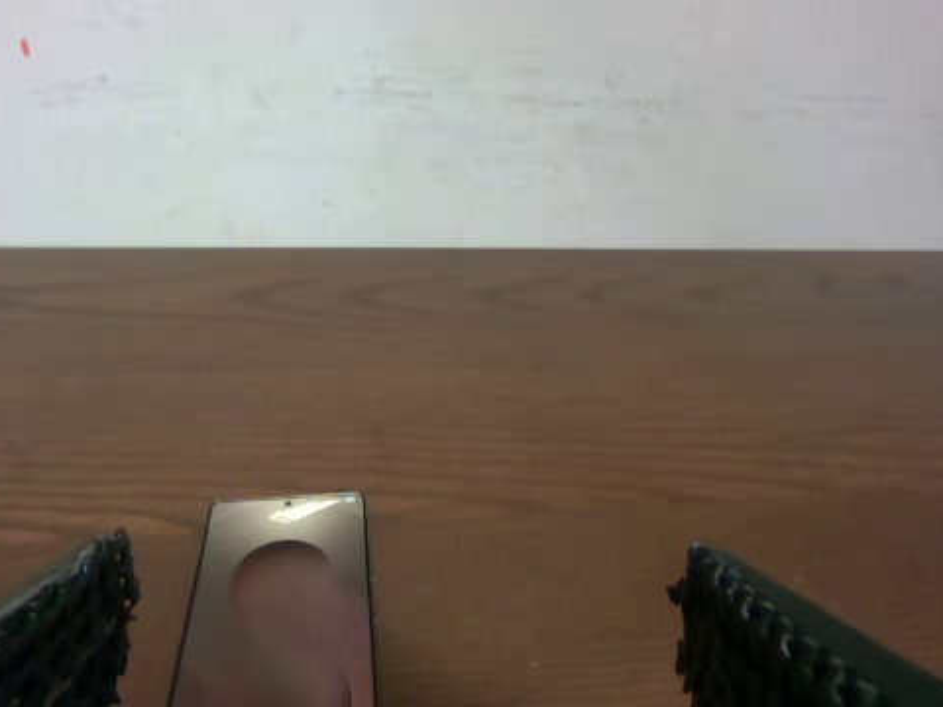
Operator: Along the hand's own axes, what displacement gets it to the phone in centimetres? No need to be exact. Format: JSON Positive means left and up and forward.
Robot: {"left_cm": 6, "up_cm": -15, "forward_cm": 12}
